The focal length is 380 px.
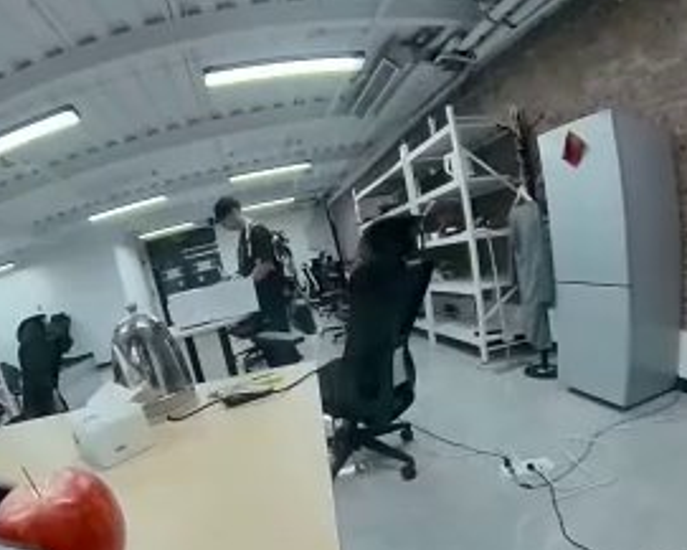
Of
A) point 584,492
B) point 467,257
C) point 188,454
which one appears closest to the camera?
point 188,454

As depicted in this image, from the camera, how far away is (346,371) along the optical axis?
57.23 inches

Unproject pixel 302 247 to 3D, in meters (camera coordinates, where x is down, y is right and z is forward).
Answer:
(-0.387, -0.545, 5.308)

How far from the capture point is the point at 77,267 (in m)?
4.492

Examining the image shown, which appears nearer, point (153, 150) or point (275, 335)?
point (275, 335)

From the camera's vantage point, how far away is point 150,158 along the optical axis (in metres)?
4.313

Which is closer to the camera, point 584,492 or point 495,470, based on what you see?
point 584,492

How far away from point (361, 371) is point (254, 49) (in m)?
2.826

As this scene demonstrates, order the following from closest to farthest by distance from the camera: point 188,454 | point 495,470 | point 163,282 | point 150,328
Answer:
point 188,454, point 150,328, point 495,470, point 163,282

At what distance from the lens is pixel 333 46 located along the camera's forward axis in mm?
3259

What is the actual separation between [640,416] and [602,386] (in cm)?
26.2

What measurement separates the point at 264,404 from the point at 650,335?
2.055 metres

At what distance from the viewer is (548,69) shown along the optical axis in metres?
2.564

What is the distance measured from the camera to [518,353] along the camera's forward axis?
295.9cm

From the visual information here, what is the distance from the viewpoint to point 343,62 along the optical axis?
2874 mm

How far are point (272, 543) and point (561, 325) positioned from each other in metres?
2.282

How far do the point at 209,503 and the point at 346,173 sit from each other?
5.452 meters

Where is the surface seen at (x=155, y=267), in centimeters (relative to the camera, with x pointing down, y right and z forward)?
(-19.1, -248.7, 488.5)

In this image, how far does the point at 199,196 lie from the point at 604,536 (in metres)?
5.274

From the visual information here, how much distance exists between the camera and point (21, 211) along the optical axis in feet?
13.515

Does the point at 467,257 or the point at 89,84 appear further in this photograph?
the point at 467,257

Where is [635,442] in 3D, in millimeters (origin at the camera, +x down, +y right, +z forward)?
(672, 1361, 1416)

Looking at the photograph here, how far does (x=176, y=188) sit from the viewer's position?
4921 millimetres
